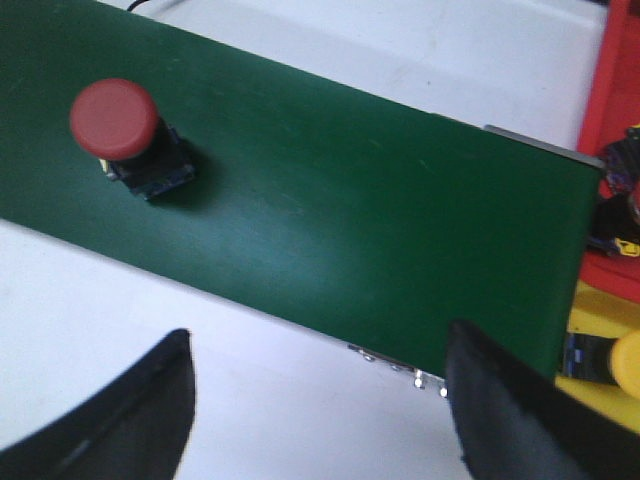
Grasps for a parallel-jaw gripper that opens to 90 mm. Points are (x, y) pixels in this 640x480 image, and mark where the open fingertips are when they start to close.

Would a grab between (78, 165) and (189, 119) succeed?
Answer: Yes

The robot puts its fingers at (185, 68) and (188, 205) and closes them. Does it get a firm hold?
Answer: No

